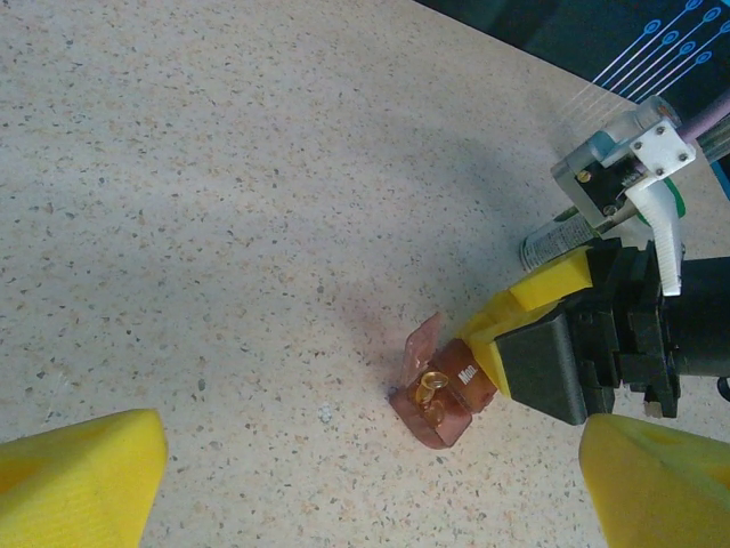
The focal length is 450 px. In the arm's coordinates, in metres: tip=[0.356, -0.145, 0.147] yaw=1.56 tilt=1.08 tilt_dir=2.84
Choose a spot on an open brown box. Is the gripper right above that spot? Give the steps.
Open brown box: at (443, 409)
Going straight down, the gripper lands at: (228, 485)
Error right in the image ≈ 0.105 m
Error up in the image ≈ 0.042 m
Image right, in the arm's axes = (cos(yaw), sin(yaw)) = (cos(1.56), sin(1.56)) = (0.011, 1.000)
Image up, in the arm's axes = (-sin(yaw), cos(yaw)) = (-1.000, 0.011)
Move = error right × image right + error up × image up = 0.105 × (0.011, 1.000) + 0.042 × (-1.000, 0.011) = (-0.041, 0.105) m
Goal = tip + move = (0.356, -0.145) + (-0.041, 0.105) = (0.315, -0.040) m
Distance to move = √((-0.041)² + 0.105²) = 0.113 m
Lined up (within 0.02 m)? 0.113 ≥ 0.02, so no
